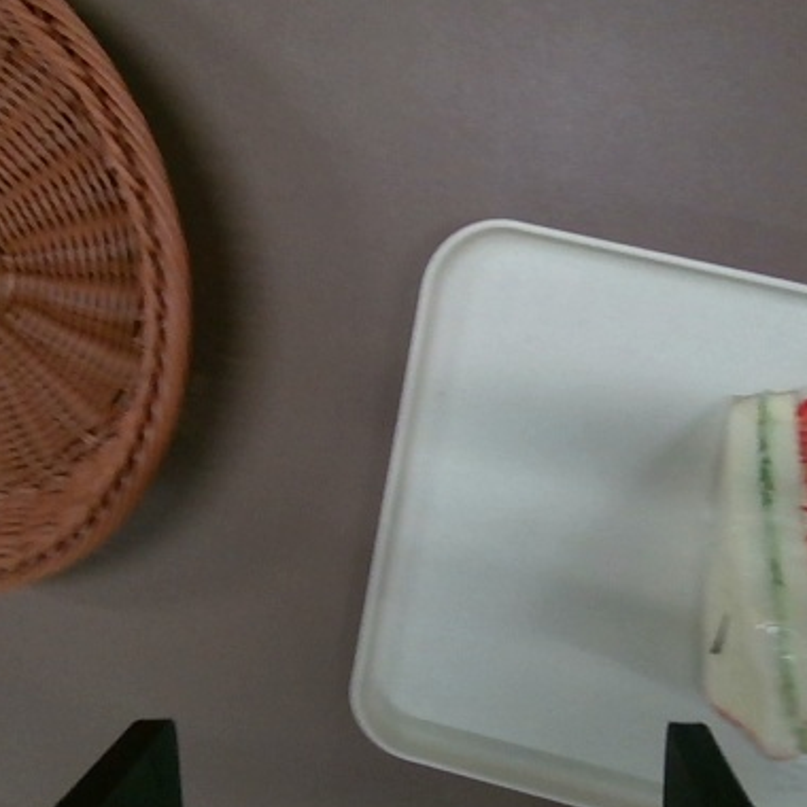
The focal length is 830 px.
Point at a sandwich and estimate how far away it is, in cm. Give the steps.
Pixel: (801, 576)
Endpoints: (793, 391), (793, 757)
Size in the image = 757 - 391 = 366 px
Real size ≈ 14.6 cm
Distance = focal length · real size / size in the image = 830 · 14.6 / 366 = 33.1 cm
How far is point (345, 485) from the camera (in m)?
0.392
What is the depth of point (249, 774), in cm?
44.8
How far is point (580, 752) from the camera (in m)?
0.409
